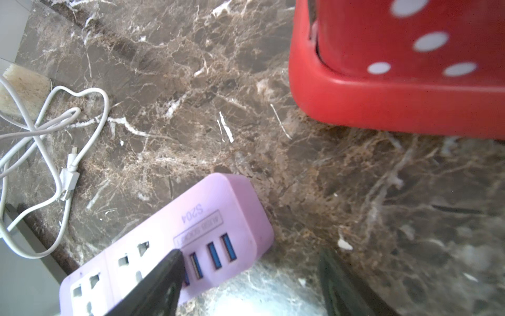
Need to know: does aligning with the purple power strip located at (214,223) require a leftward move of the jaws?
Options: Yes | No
Yes
